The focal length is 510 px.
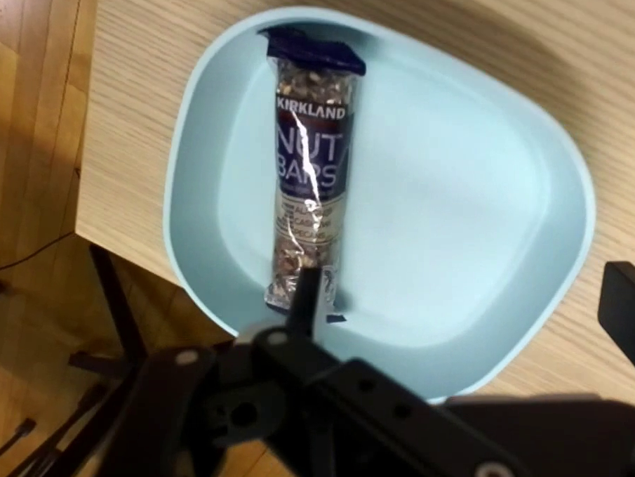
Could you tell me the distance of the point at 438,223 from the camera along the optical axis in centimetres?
24.5

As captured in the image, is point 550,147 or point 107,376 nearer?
point 550,147

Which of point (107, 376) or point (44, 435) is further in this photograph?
point (44, 435)

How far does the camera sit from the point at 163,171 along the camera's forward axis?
0.936ft

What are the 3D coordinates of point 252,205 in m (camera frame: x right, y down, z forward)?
(-0.034, -0.017, 0.273)

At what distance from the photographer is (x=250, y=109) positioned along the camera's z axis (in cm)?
24.7

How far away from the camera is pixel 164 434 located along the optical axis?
90 mm

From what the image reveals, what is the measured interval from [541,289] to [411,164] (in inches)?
3.45

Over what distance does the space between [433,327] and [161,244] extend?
16.4cm

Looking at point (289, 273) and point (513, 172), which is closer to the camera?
point (513, 172)

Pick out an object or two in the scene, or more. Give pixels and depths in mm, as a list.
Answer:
- Kirkland nut bar [312, 148]: 220 mm

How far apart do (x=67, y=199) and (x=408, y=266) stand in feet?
4.296

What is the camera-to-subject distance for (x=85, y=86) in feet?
3.850

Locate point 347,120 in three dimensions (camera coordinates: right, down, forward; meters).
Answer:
(0.013, -0.051, 0.219)

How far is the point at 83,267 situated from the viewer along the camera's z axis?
1.493 metres

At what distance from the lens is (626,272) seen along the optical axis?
137mm

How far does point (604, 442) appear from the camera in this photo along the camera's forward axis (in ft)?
0.267

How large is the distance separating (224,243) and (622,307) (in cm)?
19.9
